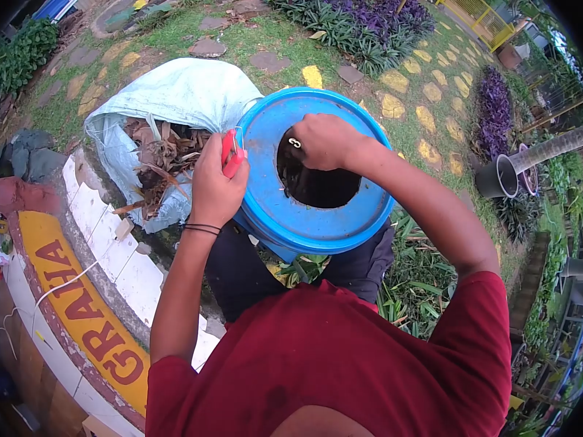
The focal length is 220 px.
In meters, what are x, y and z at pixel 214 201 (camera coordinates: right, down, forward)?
(-0.104, -0.023, 0.290)

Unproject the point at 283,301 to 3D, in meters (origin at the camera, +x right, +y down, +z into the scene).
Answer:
(-0.016, 0.170, 0.439)

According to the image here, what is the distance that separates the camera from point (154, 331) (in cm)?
28.4

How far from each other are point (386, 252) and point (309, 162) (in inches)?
16.92

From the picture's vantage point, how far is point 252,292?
559mm

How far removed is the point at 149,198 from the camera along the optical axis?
0.560 metres

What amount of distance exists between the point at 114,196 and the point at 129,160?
0.625m

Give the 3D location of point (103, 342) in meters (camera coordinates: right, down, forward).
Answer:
(-0.816, 0.539, 0.597)

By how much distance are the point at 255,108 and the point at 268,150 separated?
0.083 meters

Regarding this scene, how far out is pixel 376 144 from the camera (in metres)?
0.269

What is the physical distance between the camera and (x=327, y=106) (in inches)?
15.59

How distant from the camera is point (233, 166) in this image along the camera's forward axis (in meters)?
0.276

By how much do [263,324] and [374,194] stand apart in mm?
306

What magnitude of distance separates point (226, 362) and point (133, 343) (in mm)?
928

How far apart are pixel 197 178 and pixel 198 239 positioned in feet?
0.280

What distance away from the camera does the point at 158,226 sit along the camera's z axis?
59.4cm

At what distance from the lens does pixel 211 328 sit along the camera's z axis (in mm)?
864

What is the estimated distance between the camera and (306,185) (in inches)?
25.97
